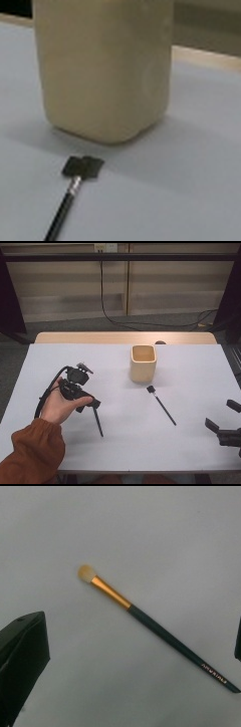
What's the depth of the cream cup near column 105, row 57 in this frame?
Approx. 31.9 cm.
depth check: the point at column 20, row 1 beyond the point at column 59, row 170? Write 1 for yes and 0 for no.
1
Need depth of the point at column 35, row 144 from the camera.
Approx. 36.4 cm.
distance from camera to the point at column 72, row 76?
Approx. 34.0 cm.
Could you estimate how far the point at column 76, row 48 is from the camera?
Approx. 32.6 cm.
Checking: how far is the point at column 105, row 16 from my camera right now?
Approx. 30.7 cm.
how about the point at column 139, row 26, is it farther than 45 cm from the camera
Write 1 for yes and 0 for no.
0
Distance, the point at column 35, row 144 to the cream cup near column 105, row 57?
Approx. 9.3 cm.
